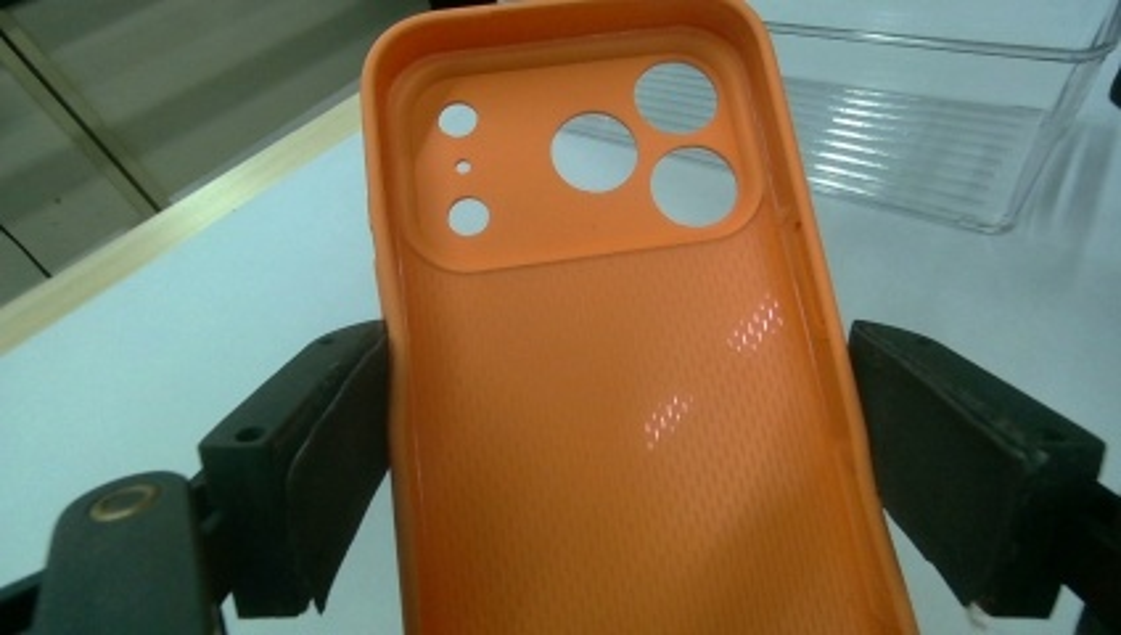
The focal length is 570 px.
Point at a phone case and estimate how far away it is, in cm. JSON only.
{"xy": [635, 488], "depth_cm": 8.2}
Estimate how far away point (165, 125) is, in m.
1.23
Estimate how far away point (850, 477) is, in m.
0.08
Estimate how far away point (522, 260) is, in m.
0.09
